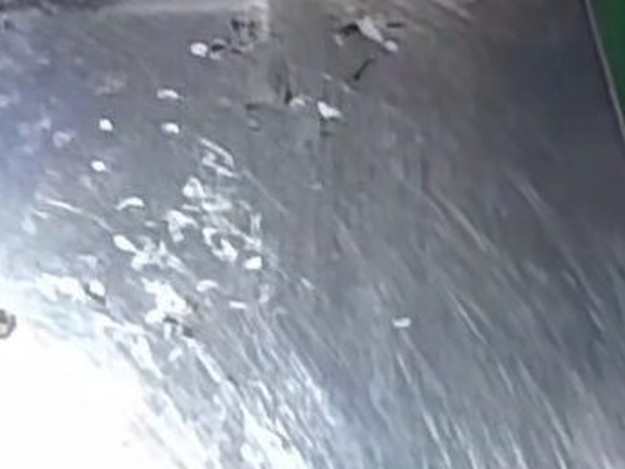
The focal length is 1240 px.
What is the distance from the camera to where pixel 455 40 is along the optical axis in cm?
26.2

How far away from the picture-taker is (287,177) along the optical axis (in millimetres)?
239

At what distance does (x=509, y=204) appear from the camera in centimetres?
23.8

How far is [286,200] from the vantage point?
237 mm

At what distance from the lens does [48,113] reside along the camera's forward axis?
0.245 m

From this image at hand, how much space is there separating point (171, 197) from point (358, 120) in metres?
0.041

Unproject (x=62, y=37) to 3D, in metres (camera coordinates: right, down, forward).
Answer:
(-0.051, -0.040, 0.256)

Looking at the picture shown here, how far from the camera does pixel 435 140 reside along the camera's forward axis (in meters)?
0.245

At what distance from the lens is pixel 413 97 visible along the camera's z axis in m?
0.253

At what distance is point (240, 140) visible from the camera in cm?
24.4

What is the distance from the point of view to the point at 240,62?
255 millimetres

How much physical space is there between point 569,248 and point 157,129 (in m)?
0.083

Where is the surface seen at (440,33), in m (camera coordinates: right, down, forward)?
(0.027, -0.042, 0.263)

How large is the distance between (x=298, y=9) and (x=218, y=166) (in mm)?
43

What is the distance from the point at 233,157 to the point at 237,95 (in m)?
0.015

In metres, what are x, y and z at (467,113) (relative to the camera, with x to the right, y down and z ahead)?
(0.031, -0.024, 0.251)
